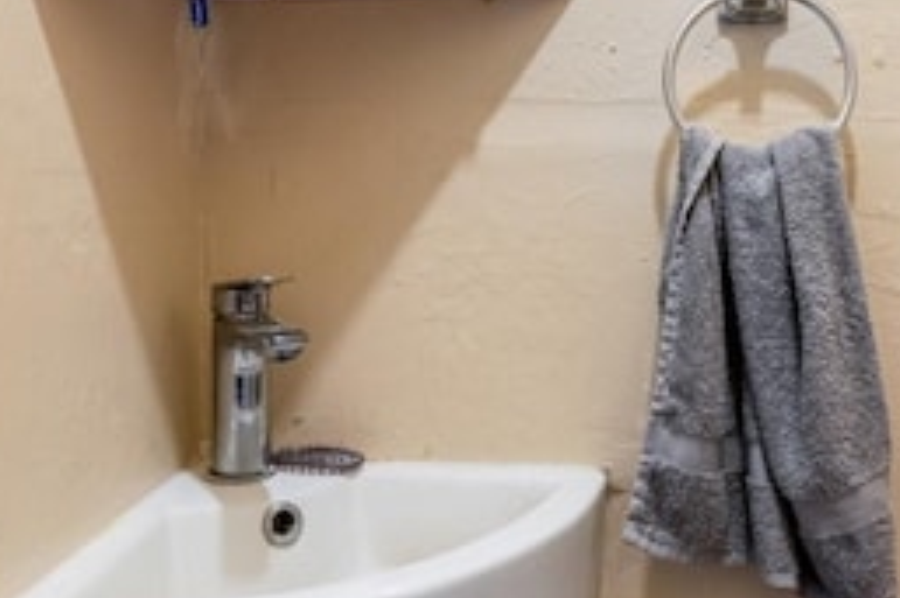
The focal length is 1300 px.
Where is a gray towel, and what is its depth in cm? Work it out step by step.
Pixel: (768, 379)
Edge pixels: (747, 148), (786, 589)
Apparent size = sqrt((786 - 747)^2 + (589 - 148)^2) = 443 px
Physical size ≈ 34.2 cm
Depth = focal length * physical size / apparent size = 1300 * 34.2 / 443 = 100.4 cm
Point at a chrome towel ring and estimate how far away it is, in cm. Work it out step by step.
Pixel: (758, 8)
Edge pixels: (684, 19), (852, 47)
Apparent size = sqrt((852 - 684)^2 + (47 - 19)^2) = 170 px
Physical size ≈ 13.7 cm
Depth = focal length * physical size / apparent size = 1300 * 13.7 / 170 = 104.8 cm
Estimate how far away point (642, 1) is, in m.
1.07
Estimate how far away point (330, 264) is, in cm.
108.6
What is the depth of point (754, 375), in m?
1.01
